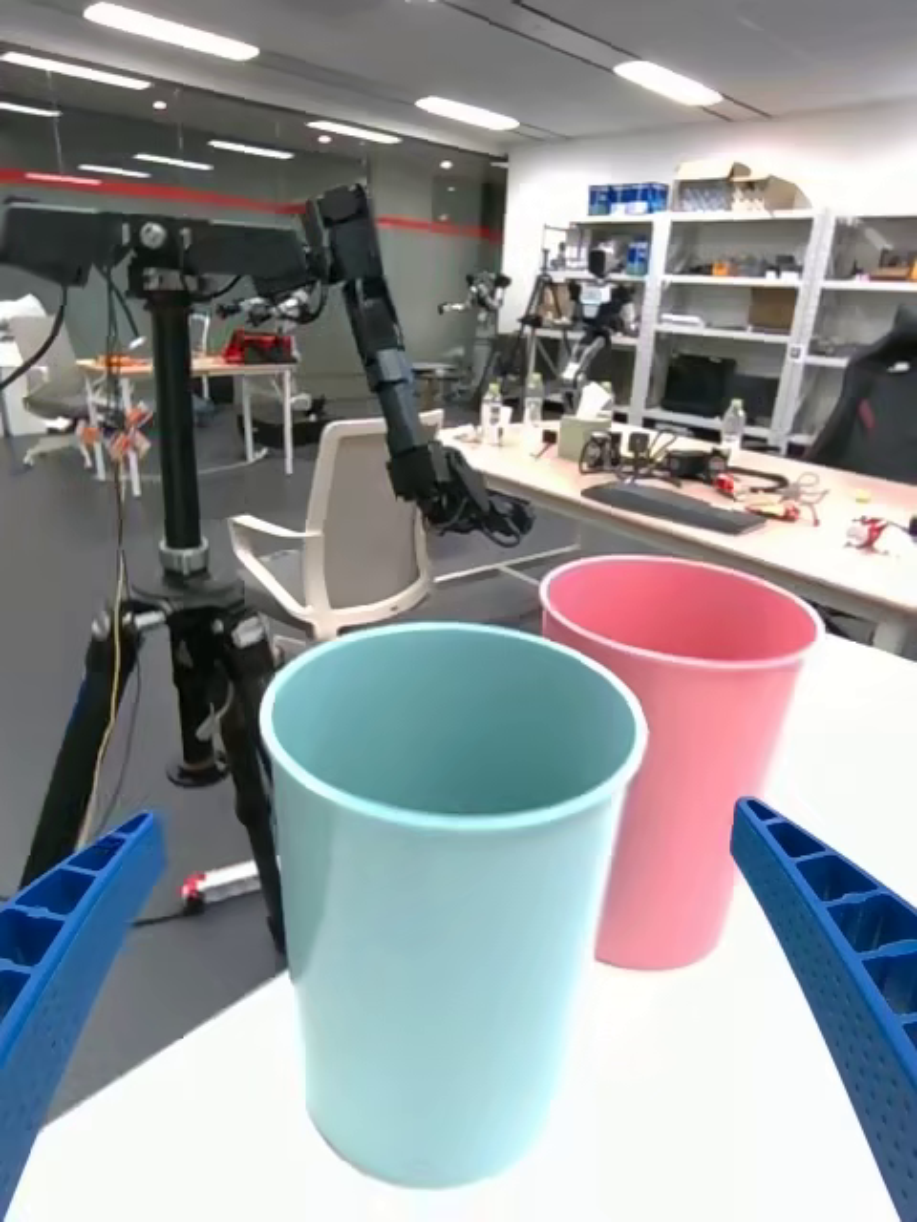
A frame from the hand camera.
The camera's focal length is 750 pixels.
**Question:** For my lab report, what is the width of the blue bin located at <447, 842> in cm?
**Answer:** 13.4

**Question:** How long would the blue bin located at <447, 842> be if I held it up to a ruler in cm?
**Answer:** 26.4

